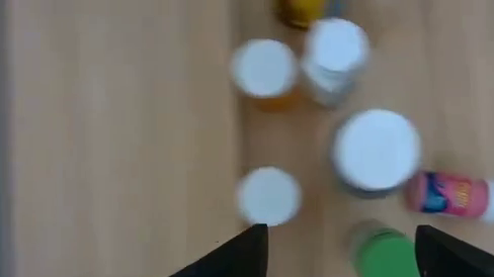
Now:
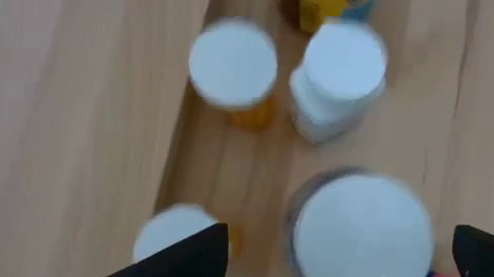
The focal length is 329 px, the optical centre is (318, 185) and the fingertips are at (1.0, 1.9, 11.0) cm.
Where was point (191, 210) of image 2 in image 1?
[268, 169]
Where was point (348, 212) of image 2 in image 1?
[366, 136]
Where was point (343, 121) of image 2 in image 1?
[347, 85]
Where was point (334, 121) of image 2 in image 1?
[341, 88]
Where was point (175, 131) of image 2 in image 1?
[239, 123]
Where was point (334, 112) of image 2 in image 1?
[340, 81]
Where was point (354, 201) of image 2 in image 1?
[368, 131]
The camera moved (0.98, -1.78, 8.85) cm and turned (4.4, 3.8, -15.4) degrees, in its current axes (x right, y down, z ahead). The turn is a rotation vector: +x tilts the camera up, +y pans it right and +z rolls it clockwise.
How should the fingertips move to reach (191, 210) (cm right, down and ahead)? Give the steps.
Match in image 1: (268, 169)
Lens distortion: small
With the camera's turn undone = (268, 169) rotated by (-4.4, -3.8, 15.4) degrees = (249, 178)
Parallax in x = 249 - 191 = 58 px
Pixels from centre = 249 - 318 = -69 px
Depth = (focal length * move right - pixels from centre * move ahead) / parallax = (329 * 0.98 - (-69) * 8.85) / 58 = (322.42 - (-610.65)) / 58 = 933.07 / 58 = 16.1 cm
Right of the camera = (x - centre x) * depth / focal length = (191 - 318) * 16.1 / 329 = -6.2 cm
Down from the camera = (y - centre y) * depth / focal length = (210 - 185) * 16.1 / 329 = 1.2 cm
From the fingertips = (right, down, depth) - fingertips = (-6.2, 1.2, 16.1) - (1.0, 1.9, 11.0) = (-7.2, -0.7, 5.1) cm
Between the fingers? no
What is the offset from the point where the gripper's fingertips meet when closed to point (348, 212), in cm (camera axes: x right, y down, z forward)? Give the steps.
Match in image 1: (366, 136)
Lens distortion: small
With the camera's turn undone = (366, 136) rotated by (-4.4, -3.8, 15.4) degrees = (352, 173)
Parallax in y = 173 - 212 = -39 px
Pixels from centre = 173 - 185 = -12 px
Depth = (focal length * move down - pixels from centre * move ahead) / parallax = (329 * (-1.78) - (-12) * 8.85) / (-39) = (-585.62 - (-106.2)) / (-39) = -479.42 / (-39) = 12.3 cm
Right of the camera = (x - centre x) * depth / focal length = (348 - 318) * 12.3 / 329 = 1.1 cm
Down from the camera = (y - centre y) * depth / focal length = (212 - 185) * 12.3 / 329 = 1.0 cm
From the fingertips = (right, down, depth) - fingertips = (1.1, 1.0, 12.3) - (1.0, 1.9, 11.0) = (0.1, -0.9, 1.3) cm
Between the fingers? no
